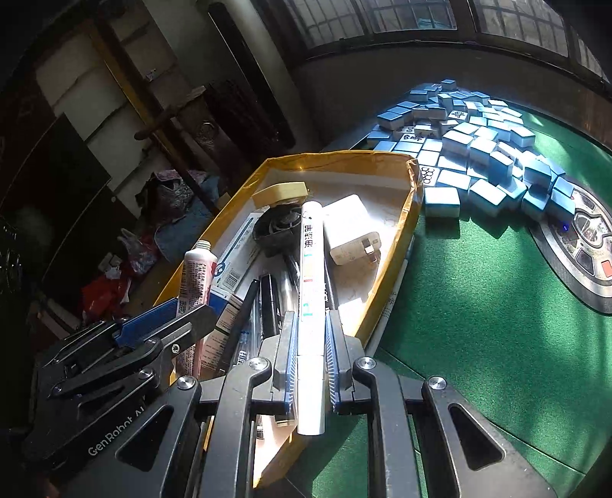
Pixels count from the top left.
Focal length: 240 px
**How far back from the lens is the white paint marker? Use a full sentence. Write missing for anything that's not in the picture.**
The white paint marker appears at a camera distance of 12.8cm.

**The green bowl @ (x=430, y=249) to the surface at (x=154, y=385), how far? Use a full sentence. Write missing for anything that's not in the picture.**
missing

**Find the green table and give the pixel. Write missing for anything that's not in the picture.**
(x=478, y=307)

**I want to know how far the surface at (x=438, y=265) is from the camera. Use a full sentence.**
The camera is separated from the surface at (x=438, y=265) by 20.2cm.

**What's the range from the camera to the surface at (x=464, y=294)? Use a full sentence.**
The distance between the lens and the surface at (x=464, y=294) is 17.5cm.

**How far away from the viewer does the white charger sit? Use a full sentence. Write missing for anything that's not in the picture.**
From the viewpoint of this photo, the white charger is 20.3cm away.

